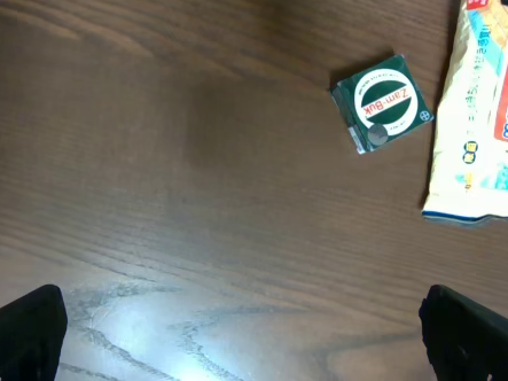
the teal packet near (378, 99) how wide
Use a full sentence.
For the teal packet near (378, 99), the width is 65 mm.

What's the camera's distance to the teal packet near (378, 99)? Use a full sentence.
The depth of the teal packet near (378, 99) is 304 mm.

